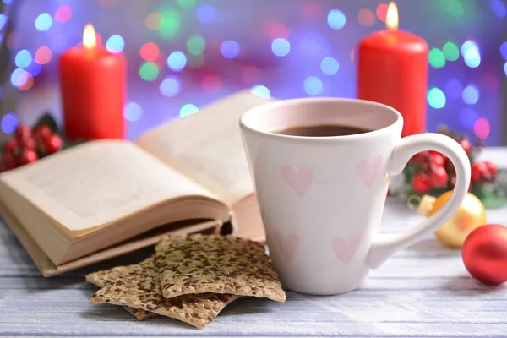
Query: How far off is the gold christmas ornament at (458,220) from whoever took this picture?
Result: 740 millimeters
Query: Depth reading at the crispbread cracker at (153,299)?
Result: 651 millimeters
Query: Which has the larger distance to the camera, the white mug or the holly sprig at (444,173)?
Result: The holly sprig
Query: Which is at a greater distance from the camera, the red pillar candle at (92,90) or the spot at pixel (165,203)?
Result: The red pillar candle at (92,90)
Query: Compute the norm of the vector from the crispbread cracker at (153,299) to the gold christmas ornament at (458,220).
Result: 219 millimeters
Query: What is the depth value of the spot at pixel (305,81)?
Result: 1231 millimeters
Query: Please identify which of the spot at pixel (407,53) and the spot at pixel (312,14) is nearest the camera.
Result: The spot at pixel (407,53)
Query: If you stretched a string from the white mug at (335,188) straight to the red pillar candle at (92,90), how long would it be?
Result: 340 millimeters
